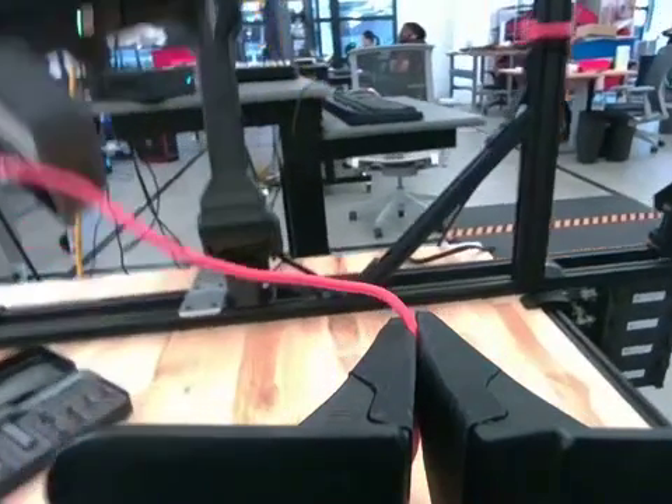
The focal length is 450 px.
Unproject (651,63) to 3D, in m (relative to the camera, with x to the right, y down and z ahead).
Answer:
(3.010, -1.799, 4.067)

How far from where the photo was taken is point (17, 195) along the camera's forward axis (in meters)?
2.626

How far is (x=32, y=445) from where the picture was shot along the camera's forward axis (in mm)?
392

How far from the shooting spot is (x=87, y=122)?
0.163m

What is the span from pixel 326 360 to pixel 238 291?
0.500 feet

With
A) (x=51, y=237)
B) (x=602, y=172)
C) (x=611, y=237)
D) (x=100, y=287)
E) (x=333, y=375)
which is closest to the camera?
(x=333, y=375)

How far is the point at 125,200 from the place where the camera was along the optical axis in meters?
3.277

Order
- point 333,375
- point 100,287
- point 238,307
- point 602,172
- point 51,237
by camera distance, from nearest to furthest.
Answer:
1. point 333,375
2. point 238,307
3. point 100,287
4. point 51,237
5. point 602,172

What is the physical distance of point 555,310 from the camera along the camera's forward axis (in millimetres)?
540

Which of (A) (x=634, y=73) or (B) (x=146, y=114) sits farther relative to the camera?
(A) (x=634, y=73)

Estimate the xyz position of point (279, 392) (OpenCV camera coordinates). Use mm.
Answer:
(-55, 139, 452)

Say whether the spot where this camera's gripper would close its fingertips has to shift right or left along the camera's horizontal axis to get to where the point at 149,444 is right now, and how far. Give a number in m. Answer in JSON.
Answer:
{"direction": "left", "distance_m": 0.033}

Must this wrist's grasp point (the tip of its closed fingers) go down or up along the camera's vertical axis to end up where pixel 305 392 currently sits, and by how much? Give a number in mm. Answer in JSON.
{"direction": "down", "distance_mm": 118}

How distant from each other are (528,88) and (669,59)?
4.824m

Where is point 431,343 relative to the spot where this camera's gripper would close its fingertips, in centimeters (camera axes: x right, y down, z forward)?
(-0.1, -0.3, -2.4)

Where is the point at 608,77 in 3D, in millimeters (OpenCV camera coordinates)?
(2567, -1645, 4060)

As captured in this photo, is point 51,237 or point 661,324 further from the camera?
point 51,237

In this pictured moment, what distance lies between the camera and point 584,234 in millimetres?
2461

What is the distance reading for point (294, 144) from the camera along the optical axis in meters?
0.907

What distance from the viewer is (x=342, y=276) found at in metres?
0.622

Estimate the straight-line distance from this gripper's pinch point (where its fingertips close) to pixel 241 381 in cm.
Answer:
39.7

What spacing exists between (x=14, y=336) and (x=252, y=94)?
0.553 m

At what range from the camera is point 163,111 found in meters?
0.835

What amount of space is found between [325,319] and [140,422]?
224 millimetres

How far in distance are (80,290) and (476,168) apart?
0.570 meters
